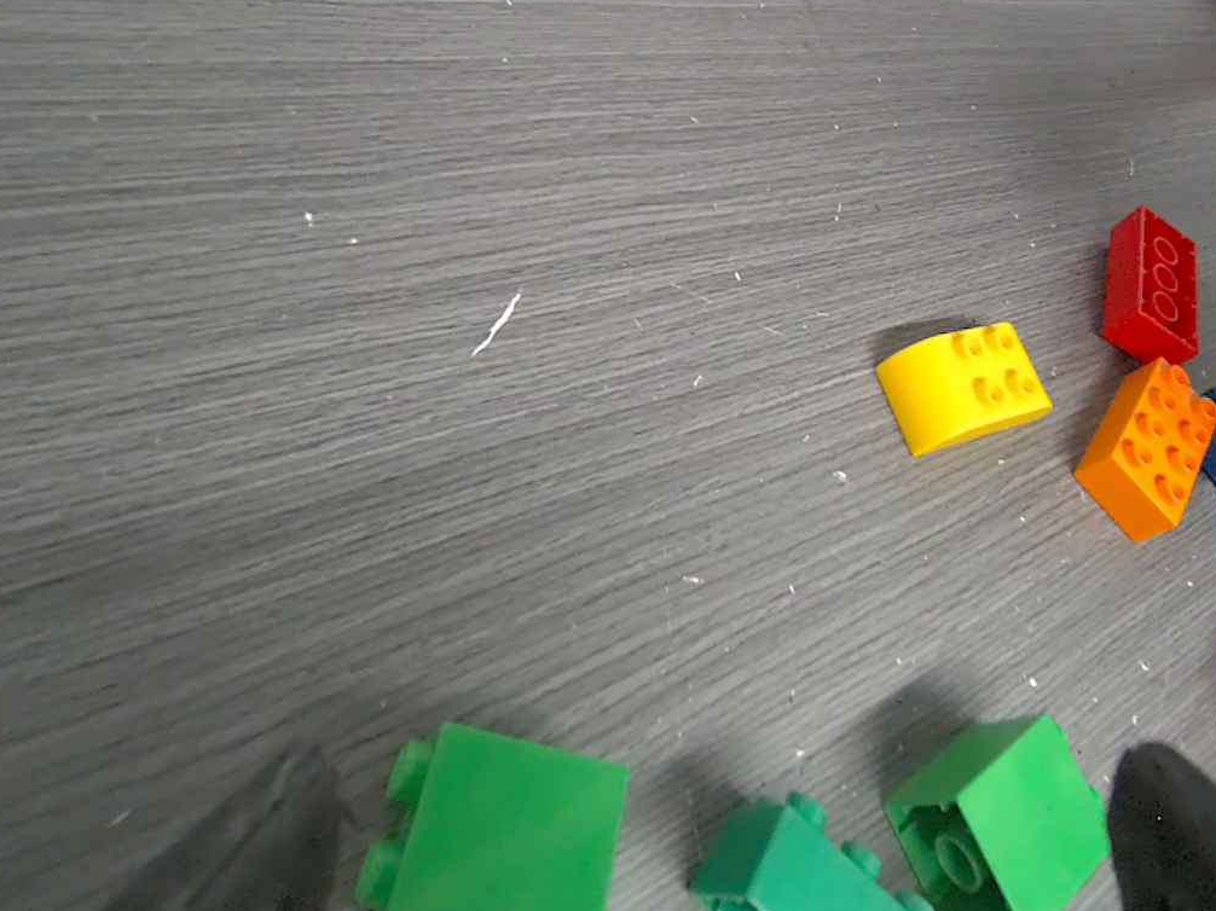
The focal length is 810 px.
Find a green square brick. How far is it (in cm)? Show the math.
Location: (491, 876)
Opposite edges: (401, 826), (613, 865)
Span in pixels = √((613 − 401)² + (865 − 826)²) = 216 px
True span ≈ 3.9 cm
Distance from the camera = focal length × true span ÷ span in pixels = 810 × 3.9 ÷ 216 = 14.6 cm
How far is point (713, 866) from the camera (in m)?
0.182
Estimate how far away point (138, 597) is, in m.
0.168
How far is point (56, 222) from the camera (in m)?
0.194
